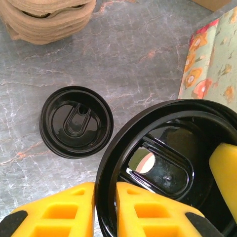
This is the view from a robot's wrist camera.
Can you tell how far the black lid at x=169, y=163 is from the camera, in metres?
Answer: It's 0.117 metres away.
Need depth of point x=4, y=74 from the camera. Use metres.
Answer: Estimated at 0.250 metres.
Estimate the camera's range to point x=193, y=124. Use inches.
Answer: Around 4.5 inches.
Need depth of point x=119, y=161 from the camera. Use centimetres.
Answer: I'd say 8.6 centimetres.
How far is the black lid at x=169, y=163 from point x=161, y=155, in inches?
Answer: Close to 0.3 inches.
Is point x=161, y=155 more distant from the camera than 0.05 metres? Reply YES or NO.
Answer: YES
